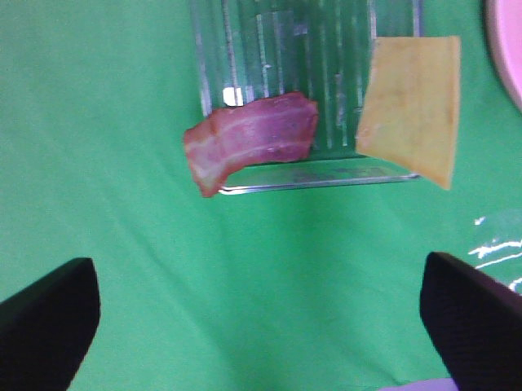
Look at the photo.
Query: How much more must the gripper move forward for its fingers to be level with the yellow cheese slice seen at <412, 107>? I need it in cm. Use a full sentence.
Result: Ignoring sideways offset, the yellow cheese slice seen at <412, 107> is ahead of the fingertips along the tool axis by 14.3 centimeters.
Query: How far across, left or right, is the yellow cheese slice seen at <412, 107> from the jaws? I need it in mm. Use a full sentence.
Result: The left/right gap between the gripper fingers and the yellow cheese slice seen at <412, 107> measures 95 millimeters right.
